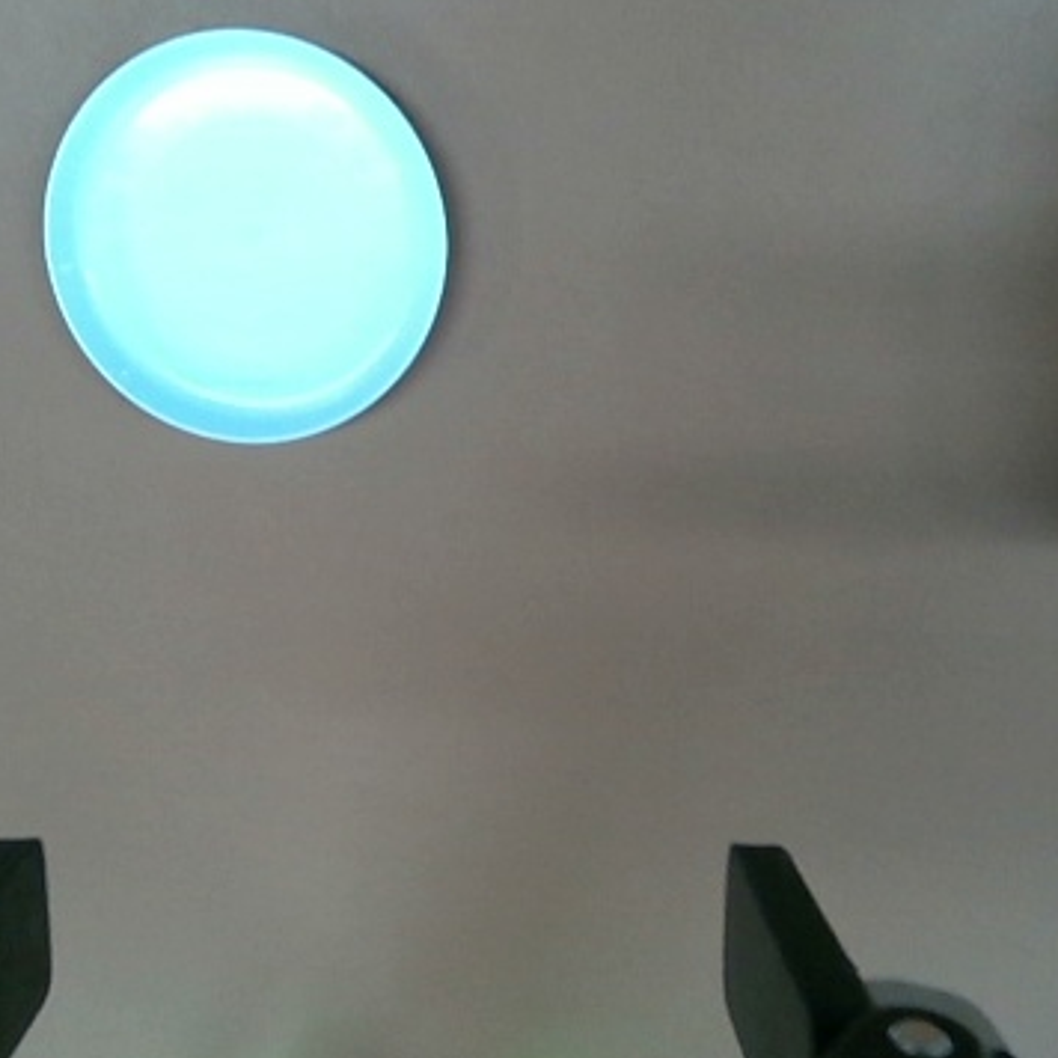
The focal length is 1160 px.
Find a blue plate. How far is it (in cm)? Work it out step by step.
Location: (248, 230)
Edges: (246, 31), (246, 441)
Apparent span = 441 - 31 = 410 px
Actual span ≈ 18.4 cm
Depth = focal length · actual span / apparent span = 1160 · 18.4 / 410 = 52.1 cm
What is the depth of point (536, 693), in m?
0.597
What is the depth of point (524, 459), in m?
0.561
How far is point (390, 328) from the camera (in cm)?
53.7
